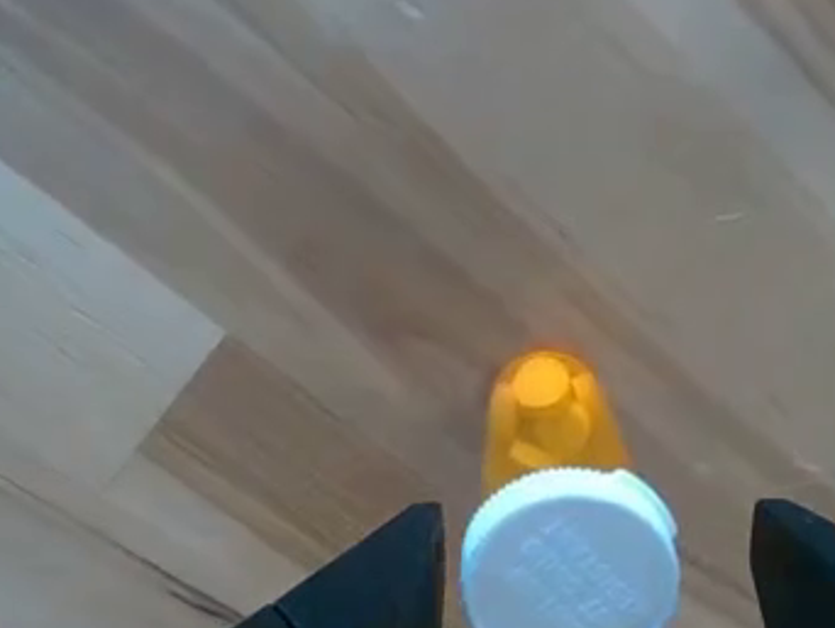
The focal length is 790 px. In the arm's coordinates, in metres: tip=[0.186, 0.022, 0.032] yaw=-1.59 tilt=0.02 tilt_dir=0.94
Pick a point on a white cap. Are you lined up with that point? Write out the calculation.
White cap: at (572, 533)
Spot straight below the gripper: (611, 533)
Offset right in the picture ≈ -0.005 m
Offset up in the picture ≈ 0.010 m
Picture right, in the arm's axes = (cos(yaw), sin(yaw)) = (cos(-1.59), sin(-1.59)) = (-0.019, -1.000)
Picture up, in the arm's axes = (-sin(yaw), cos(yaw)) = (1.000, -0.019)
Move = offset right · picture right + offset up · picture up = -0.005 · (-0.019, -1.000) + 0.010 · (1.000, -0.019) = (0.010, 0.005) m
New position = tip + move = (0.186, 0.022) + (0.010, 0.005) = (0.196, 0.027) m
Length of the move = √(0.010² + 0.005²) = 0.011 m
Lined up (within 0.02 m)? 0.011 < 0.02, so yes
